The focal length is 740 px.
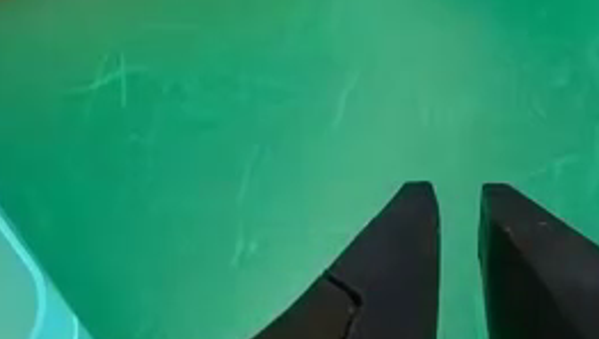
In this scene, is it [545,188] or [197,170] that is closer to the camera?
[545,188]

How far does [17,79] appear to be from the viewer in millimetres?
296

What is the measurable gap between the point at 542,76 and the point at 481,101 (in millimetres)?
26

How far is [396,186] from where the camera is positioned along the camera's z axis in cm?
25.0

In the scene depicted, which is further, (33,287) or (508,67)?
(508,67)

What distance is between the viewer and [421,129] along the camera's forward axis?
10.25 inches

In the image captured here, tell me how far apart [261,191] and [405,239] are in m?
0.173

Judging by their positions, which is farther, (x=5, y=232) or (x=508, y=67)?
(x=508, y=67)

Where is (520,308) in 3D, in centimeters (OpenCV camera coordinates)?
(2.5, 1.5, 8.2)

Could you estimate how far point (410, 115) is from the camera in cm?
26.4

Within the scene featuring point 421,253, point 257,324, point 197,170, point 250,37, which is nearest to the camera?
point 421,253

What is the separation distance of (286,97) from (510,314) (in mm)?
196

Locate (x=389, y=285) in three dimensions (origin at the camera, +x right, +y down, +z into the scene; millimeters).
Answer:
(9, 11, 74)

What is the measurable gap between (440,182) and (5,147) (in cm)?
15.6

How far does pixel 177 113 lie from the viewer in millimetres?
278

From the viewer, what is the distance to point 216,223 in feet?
0.831

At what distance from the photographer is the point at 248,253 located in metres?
0.246

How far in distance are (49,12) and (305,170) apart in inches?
5.27

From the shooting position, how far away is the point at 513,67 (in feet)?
0.879

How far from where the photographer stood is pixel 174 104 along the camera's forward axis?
0.280 meters

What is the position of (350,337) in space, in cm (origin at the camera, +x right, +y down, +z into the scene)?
(0.5, 1.4, 6.4)

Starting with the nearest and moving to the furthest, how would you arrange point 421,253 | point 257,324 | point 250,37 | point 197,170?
1. point 421,253
2. point 257,324
3. point 197,170
4. point 250,37

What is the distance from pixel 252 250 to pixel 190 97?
0.223 feet
